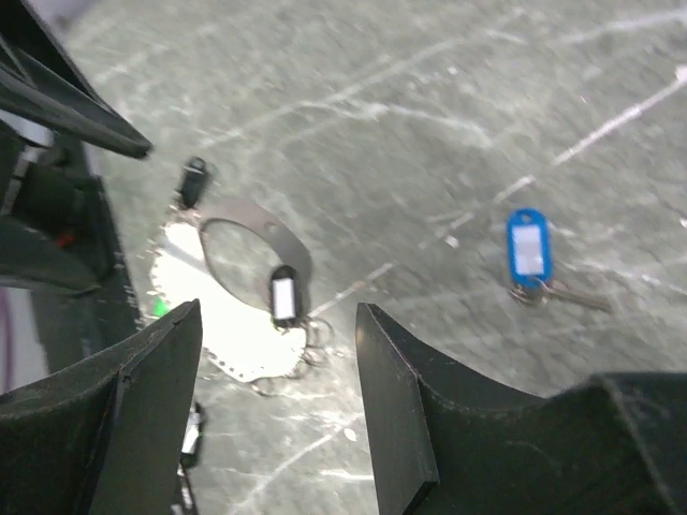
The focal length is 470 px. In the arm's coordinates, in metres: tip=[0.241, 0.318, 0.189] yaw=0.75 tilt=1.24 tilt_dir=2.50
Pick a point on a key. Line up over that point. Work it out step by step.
Key: pixel (555, 290)
Where the gripper would land: (415, 362)
Offset right in the picture ≈ 0.085 m
Offset up in the picture ≈ 0.037 m
Picture right, in the arm's axes = (cos(yaw), sin(yaw)) = (cos(0.75), sin(0.75)) = (0.732, 0.682)
Picture up, in the arm's axes = (-sin(yaw), cos(yaw)) = (-0.682, 0.732)
Move = offset right · picture right + offset up · picture up = 0.085 · (0.732, 0.682) + 0.037 · (-0.682, 0.732) = (0.037, 0.085) m
Target = tip + move = (0.241, 0.318) + (0.037, 0.085) = (0.278, 0.403) m
Distance to move = √(0.037² + 0.085²) = 0.093 m
Lined up before the move (within 0.02 m)? 0.093 ≥ 0.02, so no
